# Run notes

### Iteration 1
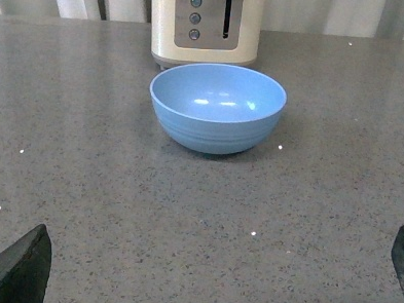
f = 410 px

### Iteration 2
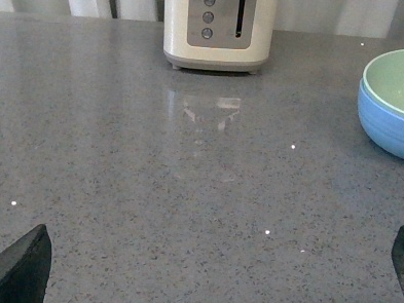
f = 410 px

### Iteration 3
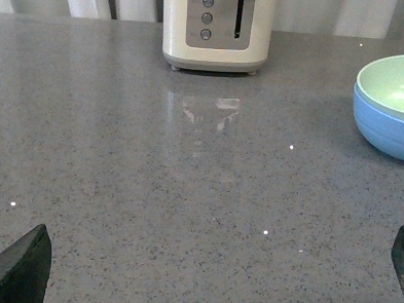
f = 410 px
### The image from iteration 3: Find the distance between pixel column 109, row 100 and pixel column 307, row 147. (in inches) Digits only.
9.8

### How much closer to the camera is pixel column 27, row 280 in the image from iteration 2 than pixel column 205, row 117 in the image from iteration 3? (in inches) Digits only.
16.0

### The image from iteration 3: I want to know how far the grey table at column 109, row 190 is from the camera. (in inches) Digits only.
14.2

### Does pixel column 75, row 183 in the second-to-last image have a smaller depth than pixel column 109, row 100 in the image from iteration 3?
Yes.

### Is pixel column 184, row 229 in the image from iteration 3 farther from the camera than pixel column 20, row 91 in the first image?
No.

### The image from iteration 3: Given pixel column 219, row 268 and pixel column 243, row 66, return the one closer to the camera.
pixel column 219, row 268

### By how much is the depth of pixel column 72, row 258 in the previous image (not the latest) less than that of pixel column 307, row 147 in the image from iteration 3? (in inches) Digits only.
6.1

